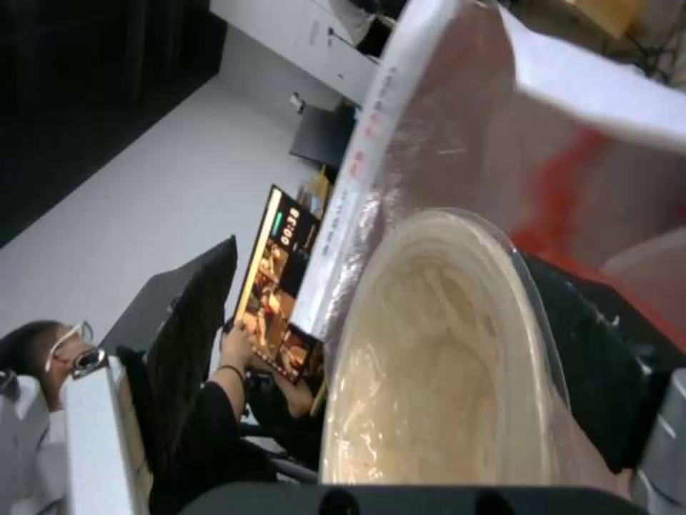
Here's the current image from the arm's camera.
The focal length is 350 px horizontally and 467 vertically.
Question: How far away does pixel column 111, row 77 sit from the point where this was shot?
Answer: Depth: 377.2 cm.

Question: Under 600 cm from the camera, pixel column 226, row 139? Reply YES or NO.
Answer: YES.

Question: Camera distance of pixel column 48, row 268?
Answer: I'd say 256.6 cm.

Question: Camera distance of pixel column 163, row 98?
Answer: Roughly 411.6 cm.

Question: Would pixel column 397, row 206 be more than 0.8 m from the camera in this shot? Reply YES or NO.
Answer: NO.

